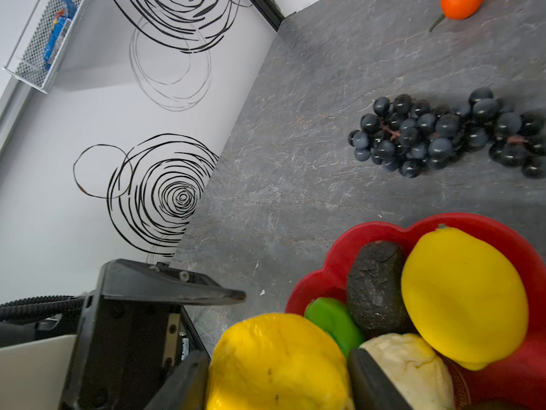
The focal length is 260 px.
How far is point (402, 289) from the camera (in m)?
0.194
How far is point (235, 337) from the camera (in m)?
0.088
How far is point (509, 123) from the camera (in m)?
0.205
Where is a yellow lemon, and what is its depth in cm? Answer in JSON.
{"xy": [463, 290], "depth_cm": 15.6}
